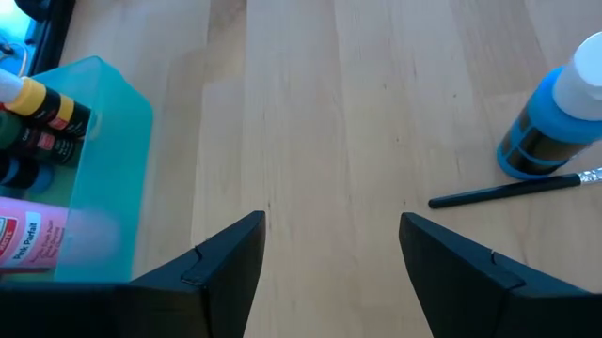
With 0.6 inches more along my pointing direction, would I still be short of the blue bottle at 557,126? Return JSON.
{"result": true}

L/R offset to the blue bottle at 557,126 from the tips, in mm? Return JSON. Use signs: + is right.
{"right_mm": 99}

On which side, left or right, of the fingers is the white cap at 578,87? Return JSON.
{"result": "right"}

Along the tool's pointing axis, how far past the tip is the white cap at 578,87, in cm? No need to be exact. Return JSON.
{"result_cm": 2}

